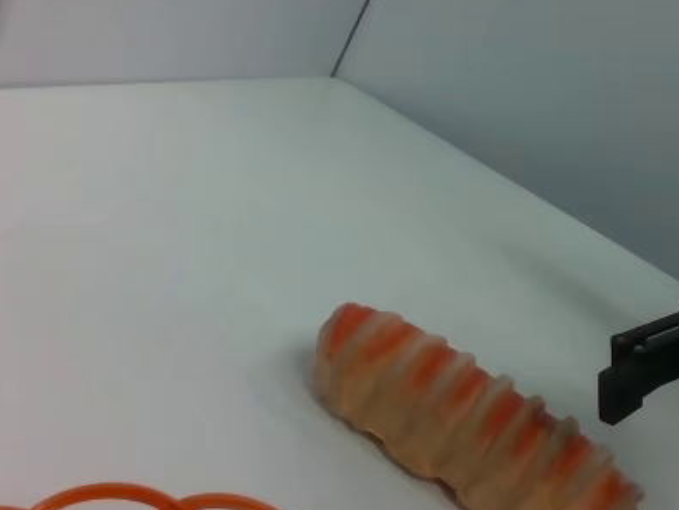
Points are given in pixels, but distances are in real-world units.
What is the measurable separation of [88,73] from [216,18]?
0.110 metres

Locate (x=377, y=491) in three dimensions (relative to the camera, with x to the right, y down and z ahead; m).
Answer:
(0.013, 0.083, 0.371)

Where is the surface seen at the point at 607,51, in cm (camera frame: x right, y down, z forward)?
(20.4, -15.6, 79.3)

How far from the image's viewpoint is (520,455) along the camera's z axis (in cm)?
37.3

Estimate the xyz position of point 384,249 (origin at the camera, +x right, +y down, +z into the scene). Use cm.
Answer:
(2.5, -0.3, 57.4)

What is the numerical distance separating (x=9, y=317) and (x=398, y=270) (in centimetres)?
23.5

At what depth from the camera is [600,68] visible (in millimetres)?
798

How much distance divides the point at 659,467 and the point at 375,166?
295 mm

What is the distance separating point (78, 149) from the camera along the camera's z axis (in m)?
0.517

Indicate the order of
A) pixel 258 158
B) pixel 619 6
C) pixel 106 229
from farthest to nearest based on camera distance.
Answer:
pixel 619 6, pixel 258 158, pixel 106 229

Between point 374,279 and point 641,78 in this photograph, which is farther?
point 641,78

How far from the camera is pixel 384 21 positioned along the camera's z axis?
850 mm

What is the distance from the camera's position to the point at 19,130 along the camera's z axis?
0.509 meters

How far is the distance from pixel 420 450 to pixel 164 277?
13.3 cm

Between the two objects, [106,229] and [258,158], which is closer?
[106,229]

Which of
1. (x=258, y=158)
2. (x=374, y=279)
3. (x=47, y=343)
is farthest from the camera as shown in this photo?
(x=258, y=158)

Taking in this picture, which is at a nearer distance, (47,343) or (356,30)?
(47,343)

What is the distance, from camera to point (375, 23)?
853 mm

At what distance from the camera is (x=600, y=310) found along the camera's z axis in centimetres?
64.0

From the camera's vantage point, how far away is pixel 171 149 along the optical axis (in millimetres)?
568

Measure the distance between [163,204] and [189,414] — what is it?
163mm

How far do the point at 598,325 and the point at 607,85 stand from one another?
258 millimetres

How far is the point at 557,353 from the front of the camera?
1.808 feet
